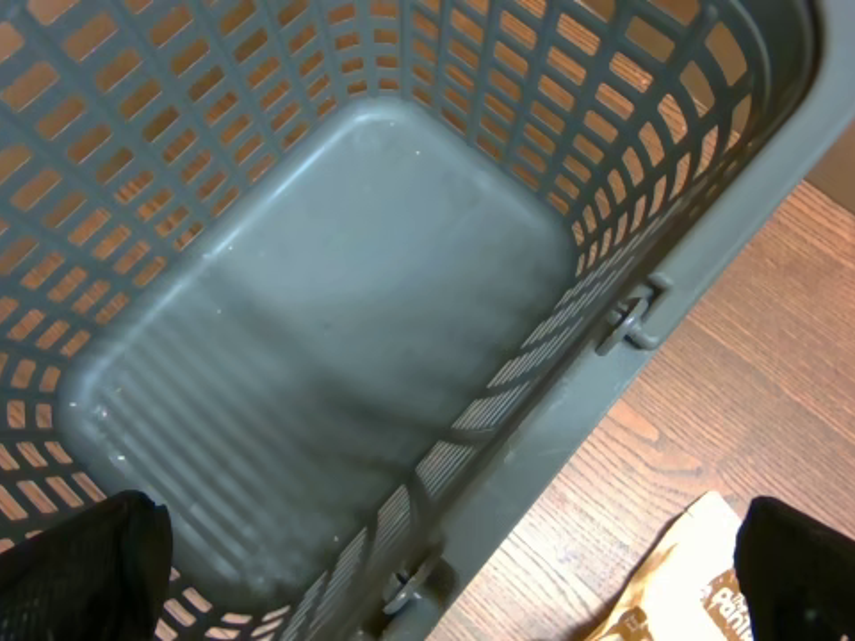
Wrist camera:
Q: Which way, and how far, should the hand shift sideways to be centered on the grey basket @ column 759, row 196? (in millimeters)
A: Roughly 85 mm right for the grey basket @ column 759, row 196.
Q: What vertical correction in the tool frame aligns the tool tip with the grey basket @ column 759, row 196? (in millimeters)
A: The up/down move of the end effector in its own frame that lines it up with the grey basket @ column 759, row 196 is 35 mm up.
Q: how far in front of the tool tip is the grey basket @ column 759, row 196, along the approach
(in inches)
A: About 3.2 in.
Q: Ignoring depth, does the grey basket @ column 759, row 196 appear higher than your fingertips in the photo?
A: Yes.
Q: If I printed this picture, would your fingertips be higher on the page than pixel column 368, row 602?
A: Yes.
